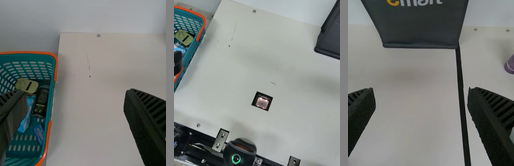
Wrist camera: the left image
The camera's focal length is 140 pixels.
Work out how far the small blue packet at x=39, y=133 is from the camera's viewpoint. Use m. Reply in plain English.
As far as I can tell, the small blue packet at x=39, y=133 is 0.526 m from the camera.
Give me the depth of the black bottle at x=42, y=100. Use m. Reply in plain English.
From the viewpoint of this photo, the black bottle at x=42, y=100 is 0.539 m away.
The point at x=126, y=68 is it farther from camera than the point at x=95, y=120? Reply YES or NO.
YES
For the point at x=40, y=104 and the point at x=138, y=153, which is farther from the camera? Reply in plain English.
Between the point at x=138, y=153 and the point at x=40, y=104, the one that lies farther from the camera is the point at x=40, y=104.
